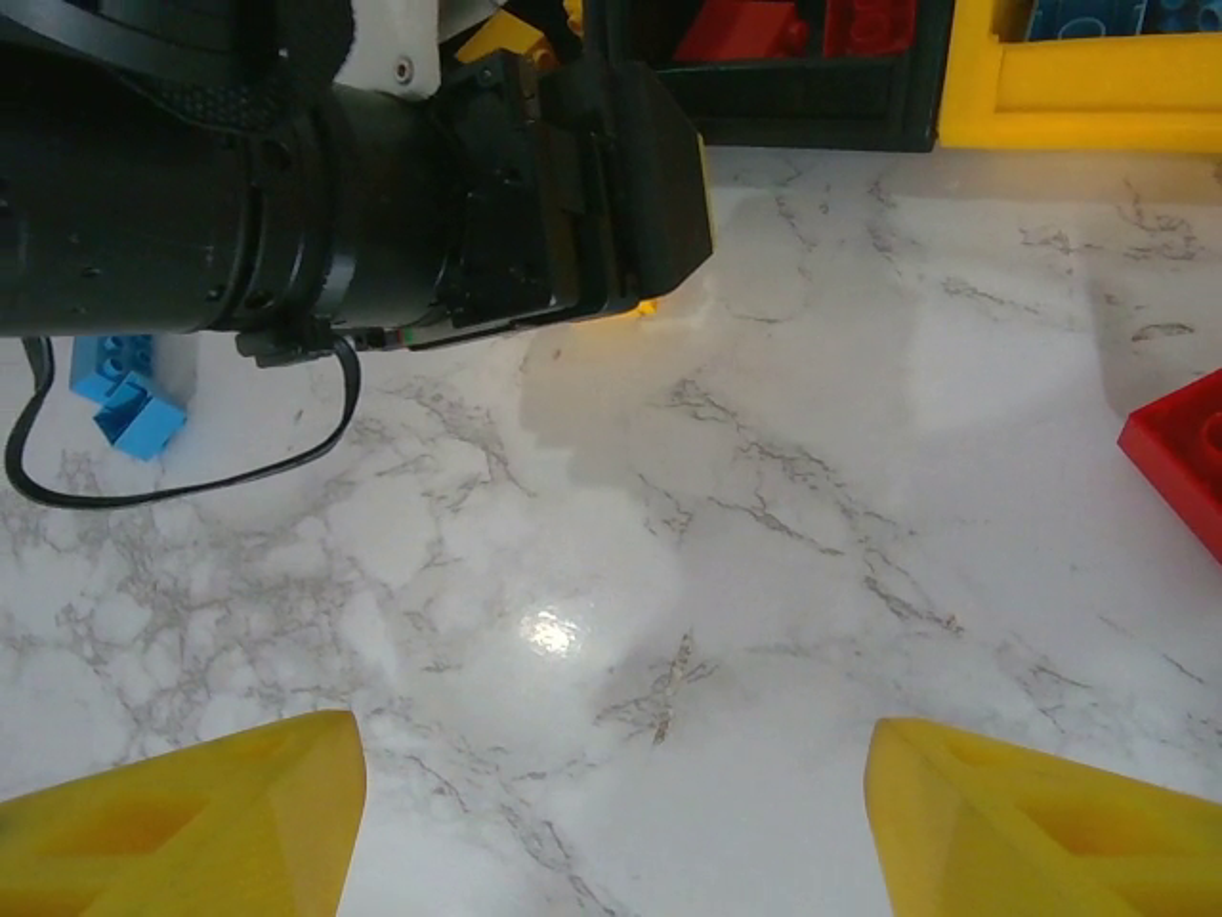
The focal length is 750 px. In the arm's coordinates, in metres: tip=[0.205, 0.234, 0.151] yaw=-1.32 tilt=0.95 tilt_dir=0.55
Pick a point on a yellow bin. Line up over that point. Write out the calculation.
Yellow bin: at (1089, 96)
Going straight down, the gripper lands at: (813, 801)
Gap right in the picture ~ 0.107 m
Gap up in the picture ~ 0.180 m
Picture right, in the arm's axes = (cos(yaw), sin(yaw)) = (cos(-1.32), sin(-1.32)) = (0.248, -0.969)
Picture up, in the arm's axes = (-sin(yaw), cos(yaw)) = (0.969, 0.248)
Move = gap right * picture right + gap up * picture up = 0.107 * (0.248, -0.969) + 0.180 * (0.969, 0.248) = (0.201, -0.059) m
Target = tip + move = (0.205, 0.234) + (0.201, -0.059) = (0.406, 0.175) m
Distance to move = sqrt(0.201**2 + (-0.059)**2) = 0.209 m
Already lined up (within 0.02 m)? 0.209 >= 0.02, so no
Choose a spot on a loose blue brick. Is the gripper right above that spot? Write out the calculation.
Loose blue brick: at (123, 394)
Going straight down, the gripper lands at: (813, 801)
Gap right in the picture ~ -0.319 m
Gap up in the picture ~ 0.192 m
Picture right, in the arm's axes = (cos(yaw), sin(yaw)) = (cos(-1.32), sin(-1.32)) = (0.248, -0.969)
Picture up, in the arm's axes = (-sin(yaw), cos(yaw)) = (0.969, 0.248)
Move = gap right * picture right + gap up * picture up = -0.319 * (0.248, -0.969) + 0.192 * (0.969, 0.248) = (0.107, 0.357) m
Target = tip + move = (0.205, 0.234) + (0.107, 0.357) = (0.312, 0.591) m
Distance to move = sqrt(0.107**2 + 0.357**2) = 0.373 m
Lined up (within 0.02 m)? 0.373 >= 0.02, so no
